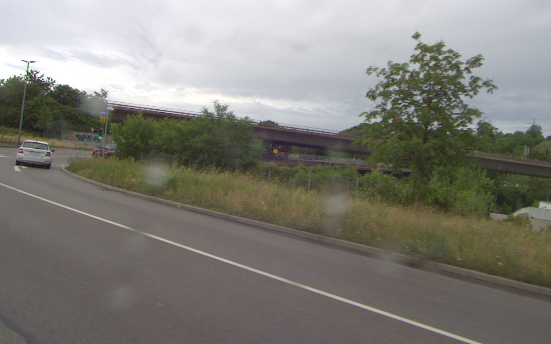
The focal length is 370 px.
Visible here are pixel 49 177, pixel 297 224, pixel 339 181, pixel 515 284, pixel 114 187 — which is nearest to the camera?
pixel 515 284

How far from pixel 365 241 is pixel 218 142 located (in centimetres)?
1469

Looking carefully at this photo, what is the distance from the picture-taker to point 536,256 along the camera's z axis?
801 centimetres

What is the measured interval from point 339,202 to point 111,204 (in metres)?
7.32

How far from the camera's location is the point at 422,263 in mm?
7652

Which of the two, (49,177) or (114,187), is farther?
(49,177)

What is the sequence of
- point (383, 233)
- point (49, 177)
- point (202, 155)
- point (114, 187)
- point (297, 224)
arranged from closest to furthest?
point (383, 233), point (297, 224), point (114, 187), point (49, 177), point (202, 155)

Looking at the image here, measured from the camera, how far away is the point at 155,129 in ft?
105

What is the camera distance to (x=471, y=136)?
10542mm

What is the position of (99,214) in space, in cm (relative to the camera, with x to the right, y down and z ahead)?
(-409, 94, 843)

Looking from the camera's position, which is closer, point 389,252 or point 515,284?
point 515,284

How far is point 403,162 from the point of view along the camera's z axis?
10505 mm

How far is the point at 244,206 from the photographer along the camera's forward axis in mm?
11221

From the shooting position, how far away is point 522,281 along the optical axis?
6.92 metres

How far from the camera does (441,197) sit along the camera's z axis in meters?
15.8

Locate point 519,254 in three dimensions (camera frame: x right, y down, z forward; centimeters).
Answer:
(481, 158, 732)

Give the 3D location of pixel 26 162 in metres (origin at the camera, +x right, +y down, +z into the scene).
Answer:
(-13.53, -0.49, 19.61)

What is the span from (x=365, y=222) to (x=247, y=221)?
3.21 metres

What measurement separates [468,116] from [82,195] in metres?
11.4

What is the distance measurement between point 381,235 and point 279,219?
282cm

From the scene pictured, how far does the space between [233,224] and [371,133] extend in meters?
6.01

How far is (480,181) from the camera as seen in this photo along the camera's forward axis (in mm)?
23305
